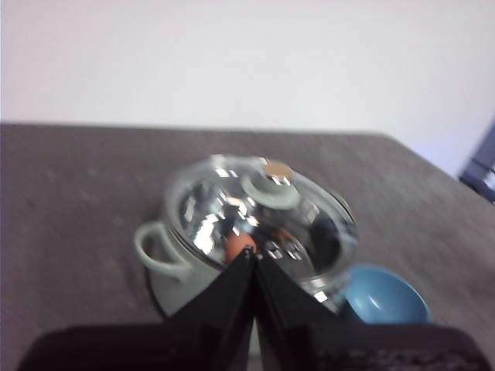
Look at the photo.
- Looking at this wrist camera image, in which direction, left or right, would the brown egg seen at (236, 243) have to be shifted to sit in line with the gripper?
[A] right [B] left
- A
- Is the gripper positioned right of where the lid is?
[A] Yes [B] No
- A
